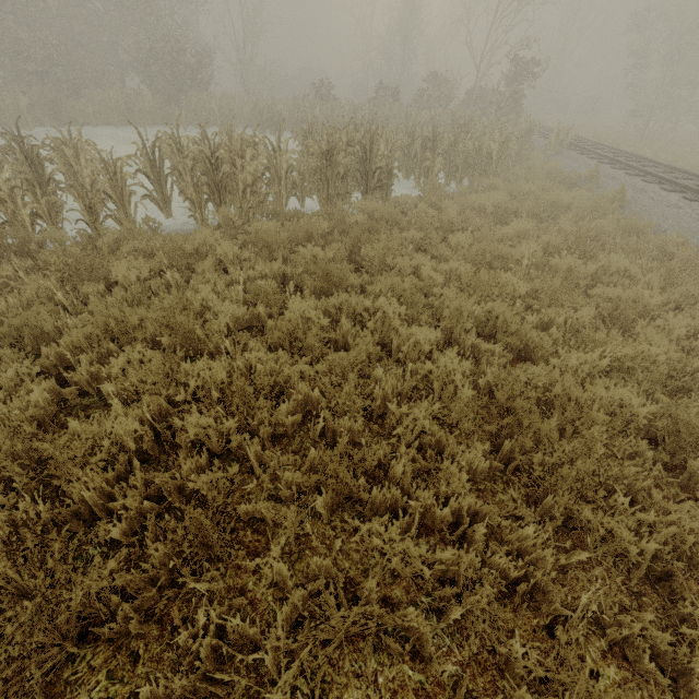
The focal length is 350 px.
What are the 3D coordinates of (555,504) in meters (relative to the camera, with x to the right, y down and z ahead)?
(1.67, 1.25, 2.83)

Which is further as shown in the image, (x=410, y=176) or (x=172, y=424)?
(x=410, y=176)

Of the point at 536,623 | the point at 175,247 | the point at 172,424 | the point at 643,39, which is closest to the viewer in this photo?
the point at 536,623

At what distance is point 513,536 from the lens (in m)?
2.62

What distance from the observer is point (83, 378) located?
3.71 meters

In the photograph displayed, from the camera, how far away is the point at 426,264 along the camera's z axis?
6.12 metres

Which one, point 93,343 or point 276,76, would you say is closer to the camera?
point 93,343

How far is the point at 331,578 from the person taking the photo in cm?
257

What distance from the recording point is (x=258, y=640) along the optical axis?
2.16 metres

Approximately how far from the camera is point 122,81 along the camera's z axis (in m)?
24.3

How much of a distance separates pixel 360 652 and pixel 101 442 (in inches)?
104

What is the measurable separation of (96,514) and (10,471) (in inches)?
30.9

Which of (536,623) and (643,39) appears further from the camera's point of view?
(643,39)

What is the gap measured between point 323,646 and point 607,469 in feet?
8.75

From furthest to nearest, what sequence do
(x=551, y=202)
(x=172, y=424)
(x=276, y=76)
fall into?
(x=276, y=76) > (x=551, y=202) > (x=172, y=424)

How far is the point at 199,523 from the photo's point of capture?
8.07 ft

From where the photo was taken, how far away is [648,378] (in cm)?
400

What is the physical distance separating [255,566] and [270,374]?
2.01 meters

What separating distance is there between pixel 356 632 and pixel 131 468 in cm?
238

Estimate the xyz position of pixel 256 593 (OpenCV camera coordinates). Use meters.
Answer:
(-0.66, 1.73, 2.48)

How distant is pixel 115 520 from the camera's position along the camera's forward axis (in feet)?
8.54

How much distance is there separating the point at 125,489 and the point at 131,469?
1.23 feet
